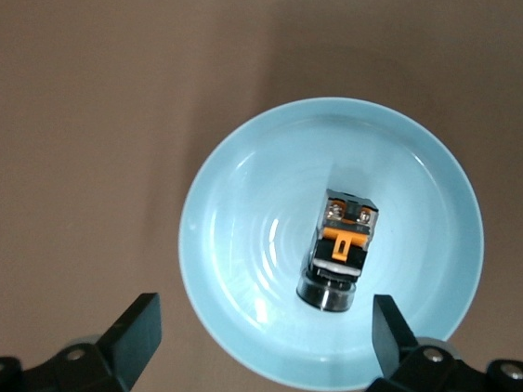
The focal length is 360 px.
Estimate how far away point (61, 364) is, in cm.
10.0
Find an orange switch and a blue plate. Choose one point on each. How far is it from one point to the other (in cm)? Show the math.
Orange switch: pixel (339, 251), depth ≈ 20.4 cm
Blue plate: pixel (231, 230), depth ≈ 23.5 cm
Offset in the image plane ≈ 6.6 cm
Depth offset = 23.5 - 20.4 = 3.1 cm
Total distance = √(offset in the image plane² + depth offset²) = √(6.6² + 3.1²) = 7.3 cm
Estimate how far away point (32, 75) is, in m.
0.236
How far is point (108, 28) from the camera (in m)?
0.231
